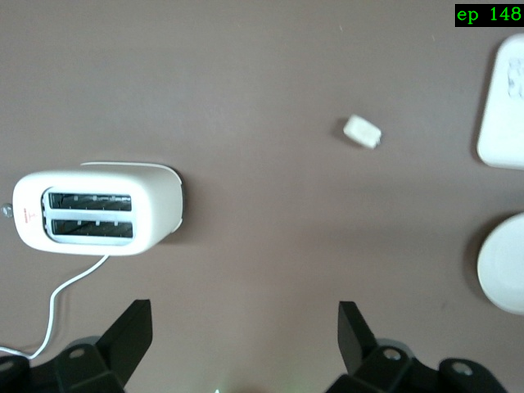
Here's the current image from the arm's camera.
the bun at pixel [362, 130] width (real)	1.6 in
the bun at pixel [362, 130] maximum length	2.7 in
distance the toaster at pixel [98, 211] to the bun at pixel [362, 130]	17.9 in
